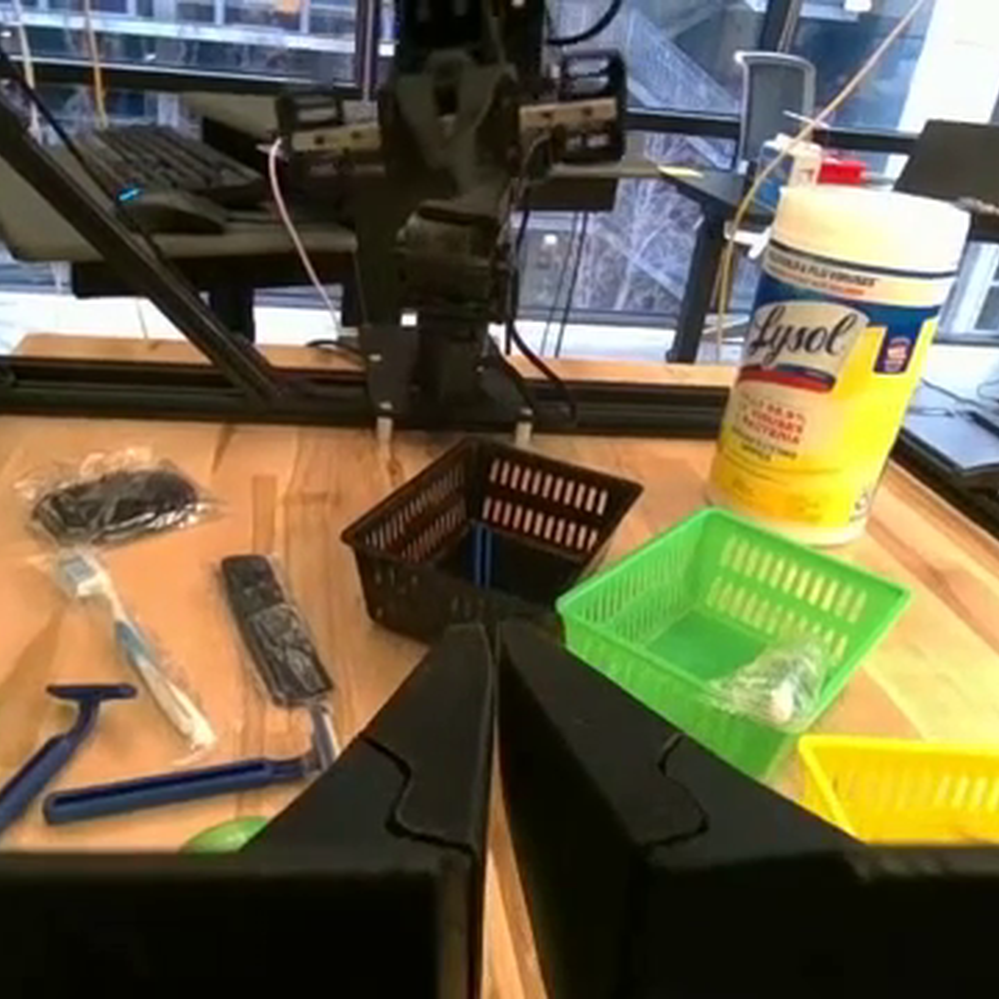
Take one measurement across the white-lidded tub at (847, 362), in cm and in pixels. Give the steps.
Physical size ≈ 10.0 cm
Opposite edges: (748, 329), (919, 377)
Apparent size = √((919 − 748)² + (377 − 329)²) = 178 px
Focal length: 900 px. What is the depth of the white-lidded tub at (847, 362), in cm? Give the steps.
Distance = focal length × physical size ÷ apparent size = 900 × 10.0 ÷ 178 = 50.6 cm
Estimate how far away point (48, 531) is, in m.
0.51
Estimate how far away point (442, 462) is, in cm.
52.3
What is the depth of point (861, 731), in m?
0.42
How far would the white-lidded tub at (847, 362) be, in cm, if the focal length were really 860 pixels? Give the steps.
Distance = focal length × physical size ÷ apparent size = 860 × 10.0 ÷ 178 = 48.3 cm
